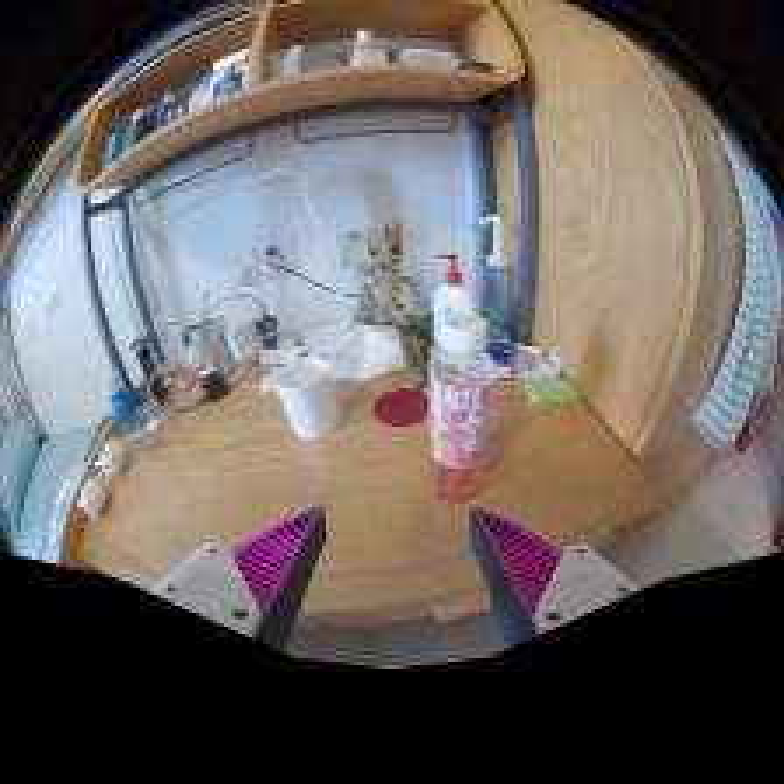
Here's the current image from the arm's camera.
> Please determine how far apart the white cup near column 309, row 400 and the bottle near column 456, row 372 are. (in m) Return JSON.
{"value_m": 0.214}
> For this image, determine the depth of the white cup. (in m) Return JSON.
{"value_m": 0.375}
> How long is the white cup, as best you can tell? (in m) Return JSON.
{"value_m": 0.119}
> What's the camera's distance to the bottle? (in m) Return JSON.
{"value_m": 0.227}
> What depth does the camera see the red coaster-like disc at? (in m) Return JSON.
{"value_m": 0.448}
